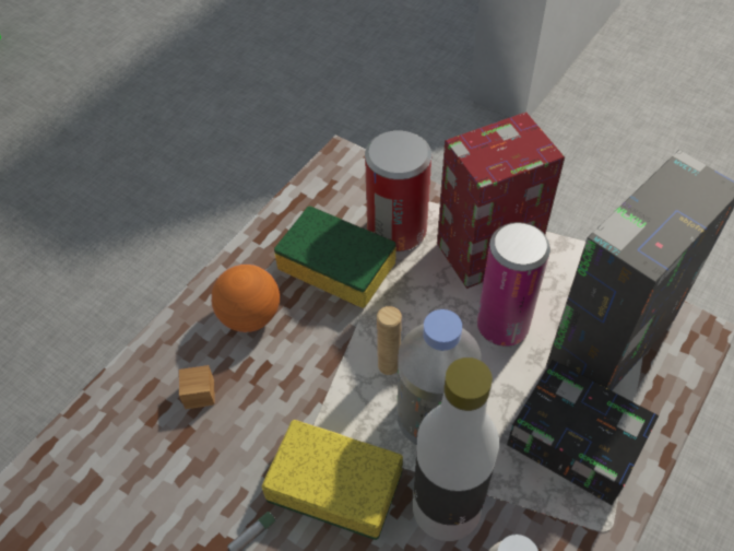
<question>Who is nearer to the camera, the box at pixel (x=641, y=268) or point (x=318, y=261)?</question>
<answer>The box at pixel (x=641, y=268)</answer>
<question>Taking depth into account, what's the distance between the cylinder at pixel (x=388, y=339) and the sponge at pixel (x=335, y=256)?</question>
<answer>About 5.3 in</answer>
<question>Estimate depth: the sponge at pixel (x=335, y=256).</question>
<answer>About 32.0 in</answer>
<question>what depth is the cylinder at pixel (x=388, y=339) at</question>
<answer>About 28.2 in</answer>
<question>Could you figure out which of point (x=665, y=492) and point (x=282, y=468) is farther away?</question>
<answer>Point (x=665, y=492)</answer>
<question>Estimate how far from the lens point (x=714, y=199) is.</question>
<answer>About 24.8 in</answer>
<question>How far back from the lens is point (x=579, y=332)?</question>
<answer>About 27.3 in</answer>
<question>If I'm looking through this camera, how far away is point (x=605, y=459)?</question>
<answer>About 26.2 in</answer>
